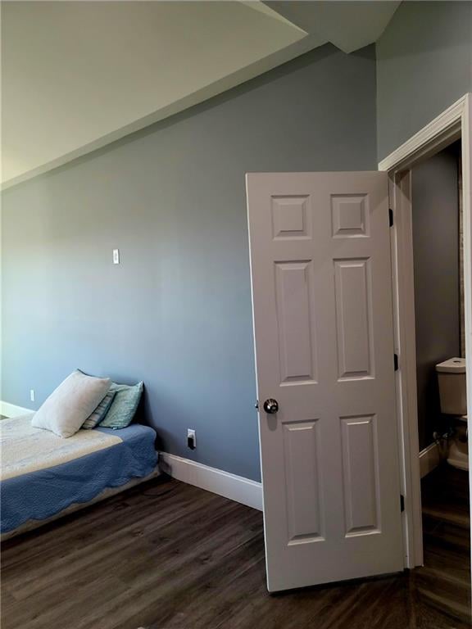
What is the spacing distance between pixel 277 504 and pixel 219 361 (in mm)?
1119

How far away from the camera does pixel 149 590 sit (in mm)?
1914

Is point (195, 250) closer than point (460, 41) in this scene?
No

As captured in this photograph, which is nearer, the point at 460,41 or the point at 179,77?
the point at 460,41

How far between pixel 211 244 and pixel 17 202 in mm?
3060

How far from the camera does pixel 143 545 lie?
2289 millimetres

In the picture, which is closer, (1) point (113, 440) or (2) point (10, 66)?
(2) point (10, 66)

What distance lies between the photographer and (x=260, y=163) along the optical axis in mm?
2475

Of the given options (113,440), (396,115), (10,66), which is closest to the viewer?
(396,115)

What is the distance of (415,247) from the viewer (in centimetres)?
285

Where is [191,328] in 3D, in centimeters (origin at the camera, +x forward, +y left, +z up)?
(293, 34, -11)

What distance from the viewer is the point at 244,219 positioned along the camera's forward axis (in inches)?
101

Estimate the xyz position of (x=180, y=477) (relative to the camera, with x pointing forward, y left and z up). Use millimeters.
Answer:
(3070, 437, -1286)

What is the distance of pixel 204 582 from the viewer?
6.39 ft

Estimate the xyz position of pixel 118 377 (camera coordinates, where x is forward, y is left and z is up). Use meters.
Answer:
(3.54, 1.07, -0.58)

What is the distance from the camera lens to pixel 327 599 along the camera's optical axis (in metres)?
1.81

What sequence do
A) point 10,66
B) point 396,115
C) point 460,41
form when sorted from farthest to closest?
1. point 10,66
2. point 396,115
3. point 460,41

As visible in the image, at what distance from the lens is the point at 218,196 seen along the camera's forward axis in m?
2.70

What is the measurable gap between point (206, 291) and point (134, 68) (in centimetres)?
145

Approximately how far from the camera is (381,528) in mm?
1929

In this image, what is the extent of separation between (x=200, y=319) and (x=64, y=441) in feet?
4.56

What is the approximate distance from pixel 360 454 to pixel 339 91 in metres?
1.92

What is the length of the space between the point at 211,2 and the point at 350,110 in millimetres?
861
